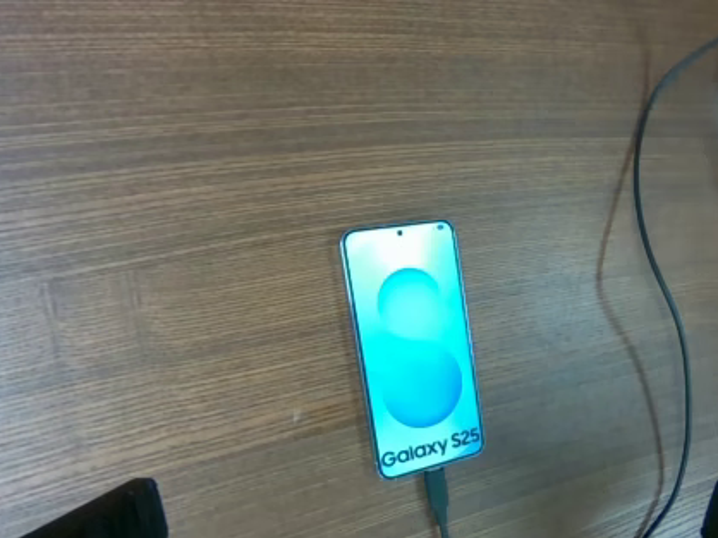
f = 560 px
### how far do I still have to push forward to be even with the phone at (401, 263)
About 23 cm

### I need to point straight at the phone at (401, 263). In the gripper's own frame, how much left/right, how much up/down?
Left 2 cm / down 5 cm

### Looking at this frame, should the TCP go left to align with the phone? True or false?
True

